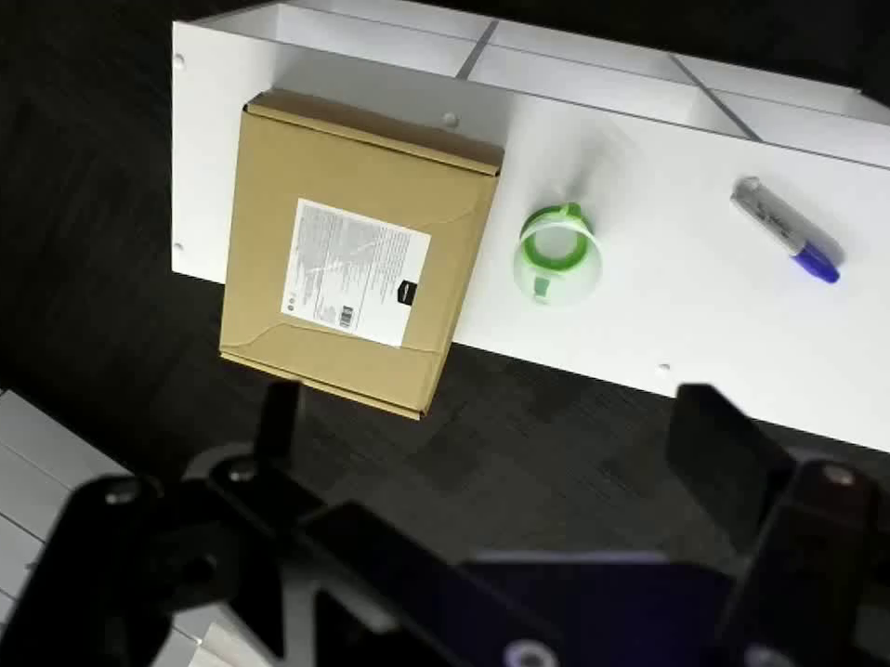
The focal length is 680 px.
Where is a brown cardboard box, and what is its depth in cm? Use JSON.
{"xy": [368, 184], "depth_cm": 66.4}
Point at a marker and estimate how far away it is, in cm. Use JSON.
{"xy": [755, 201], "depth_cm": 66.5}
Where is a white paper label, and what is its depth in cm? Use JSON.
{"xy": [355, 261], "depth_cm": 71.0}
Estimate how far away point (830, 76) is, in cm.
110.0
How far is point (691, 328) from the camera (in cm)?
75.0
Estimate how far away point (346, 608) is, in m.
0.086
